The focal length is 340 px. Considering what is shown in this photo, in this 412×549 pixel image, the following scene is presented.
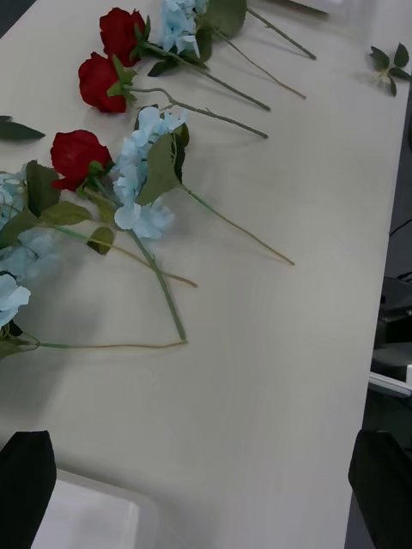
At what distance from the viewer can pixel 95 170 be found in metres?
0.433

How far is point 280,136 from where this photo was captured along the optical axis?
1.867ft

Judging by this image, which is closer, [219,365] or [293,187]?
[219,365]

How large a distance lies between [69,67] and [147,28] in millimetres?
150

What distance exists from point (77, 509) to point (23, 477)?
332mm

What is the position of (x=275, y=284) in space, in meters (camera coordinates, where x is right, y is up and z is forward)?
(0.098, -0.013, 0.468)

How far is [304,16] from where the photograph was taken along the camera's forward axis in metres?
0.702

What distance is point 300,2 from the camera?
2.245ft

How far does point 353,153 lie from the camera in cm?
57.5

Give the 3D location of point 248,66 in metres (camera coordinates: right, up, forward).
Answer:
(0.083, 0.392, 0.626)

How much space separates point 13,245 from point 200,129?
33.9cm

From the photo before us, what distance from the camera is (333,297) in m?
0.471

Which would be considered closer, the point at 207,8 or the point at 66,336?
the point at 66,336

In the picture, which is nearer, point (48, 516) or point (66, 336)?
point (48, 516)

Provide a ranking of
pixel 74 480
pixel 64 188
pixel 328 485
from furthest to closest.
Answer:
pixel 64 188
pixel 328 485
pixel 74 480

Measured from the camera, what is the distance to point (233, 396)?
406 millimetres

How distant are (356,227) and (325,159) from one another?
0.437 feet

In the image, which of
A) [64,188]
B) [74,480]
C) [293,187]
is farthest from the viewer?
[293,187]

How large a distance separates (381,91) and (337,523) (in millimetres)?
716

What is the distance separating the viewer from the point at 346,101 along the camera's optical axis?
0.621m

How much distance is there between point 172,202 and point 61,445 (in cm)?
34.1

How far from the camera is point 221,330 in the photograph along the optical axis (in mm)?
435

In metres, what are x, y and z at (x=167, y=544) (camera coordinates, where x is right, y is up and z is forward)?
(-0.038, -0.280, 0.345)
